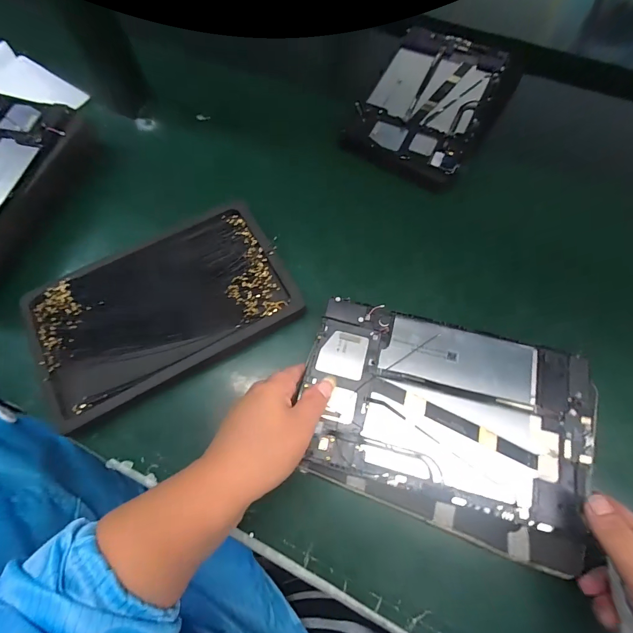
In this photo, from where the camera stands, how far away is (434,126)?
442 millimetres

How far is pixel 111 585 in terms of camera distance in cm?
19.6

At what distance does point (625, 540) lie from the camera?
25.2 cm

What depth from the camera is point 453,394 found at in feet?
1.012

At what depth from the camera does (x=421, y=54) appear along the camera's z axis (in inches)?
19.25

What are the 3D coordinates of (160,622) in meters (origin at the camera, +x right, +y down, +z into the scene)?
(-0.092, 0.179, 0.208)

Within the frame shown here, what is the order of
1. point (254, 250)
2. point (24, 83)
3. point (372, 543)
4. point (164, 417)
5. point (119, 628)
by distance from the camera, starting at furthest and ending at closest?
point (24, 83) → point (254, 250) → point (164, 417) → point (372, 543) → point (119, 628)

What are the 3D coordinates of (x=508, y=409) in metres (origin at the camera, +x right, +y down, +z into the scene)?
(0.164, 0.079, 0.303)

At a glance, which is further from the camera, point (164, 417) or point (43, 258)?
point (43, 258)

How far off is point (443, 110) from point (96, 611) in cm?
56.6

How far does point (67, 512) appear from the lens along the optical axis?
1.166 feet

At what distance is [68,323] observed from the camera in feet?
1.146

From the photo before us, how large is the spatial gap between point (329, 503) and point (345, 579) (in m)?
0.055

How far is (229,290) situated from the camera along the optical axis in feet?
1.182

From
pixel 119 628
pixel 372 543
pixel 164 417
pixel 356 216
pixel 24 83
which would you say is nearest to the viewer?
pixel 119 628

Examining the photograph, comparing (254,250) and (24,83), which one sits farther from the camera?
(24,83)

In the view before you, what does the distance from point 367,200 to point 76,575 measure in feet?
1.374

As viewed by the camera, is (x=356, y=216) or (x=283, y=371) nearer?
(x=283, y=371)

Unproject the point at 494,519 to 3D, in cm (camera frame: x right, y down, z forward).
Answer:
(13.7, 15.7, 27.3)

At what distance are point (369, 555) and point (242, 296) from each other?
0.837 ft

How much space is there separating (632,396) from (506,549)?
0.215 meters

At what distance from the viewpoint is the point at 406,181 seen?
42.6 cm

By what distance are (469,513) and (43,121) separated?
589 millimetres
